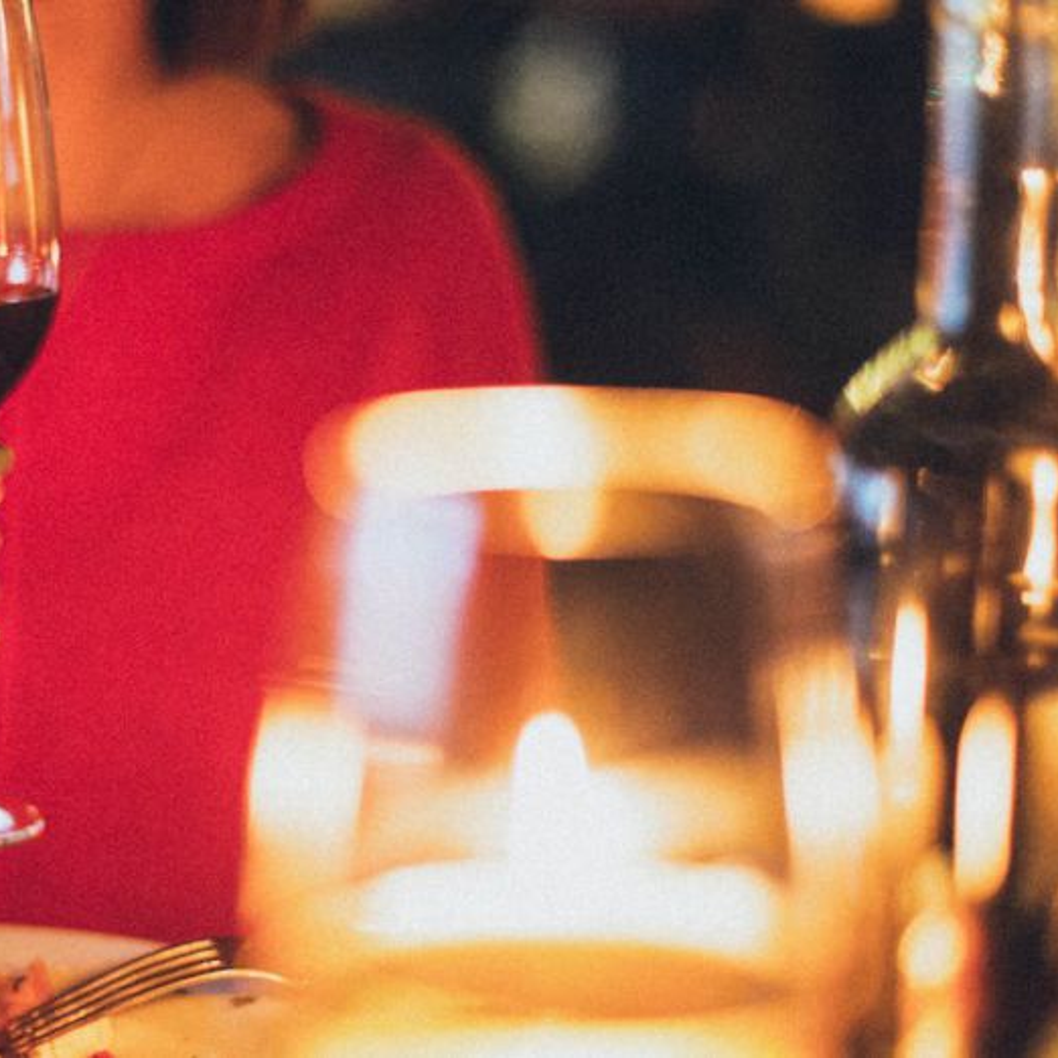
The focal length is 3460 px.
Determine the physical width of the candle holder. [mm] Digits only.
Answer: 107
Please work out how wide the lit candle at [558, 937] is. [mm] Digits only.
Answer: 83
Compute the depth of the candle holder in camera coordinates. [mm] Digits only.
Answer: 601
